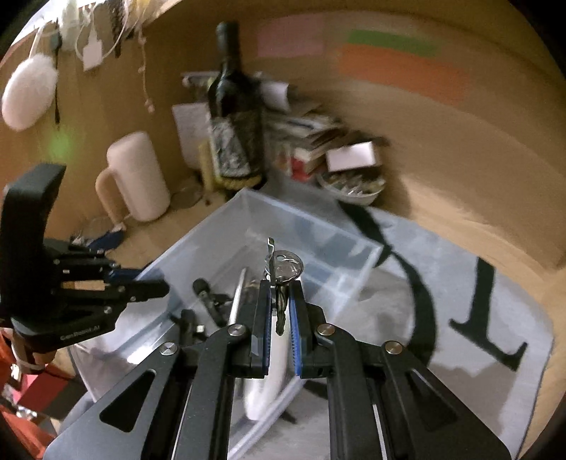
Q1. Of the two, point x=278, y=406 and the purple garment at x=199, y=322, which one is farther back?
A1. Not in the image.

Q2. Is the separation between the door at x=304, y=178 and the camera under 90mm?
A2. No door in this image.

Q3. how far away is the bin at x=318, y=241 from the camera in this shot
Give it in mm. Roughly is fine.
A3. Around 218mm.

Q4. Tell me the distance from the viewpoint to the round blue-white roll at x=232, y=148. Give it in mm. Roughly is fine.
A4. Not found.

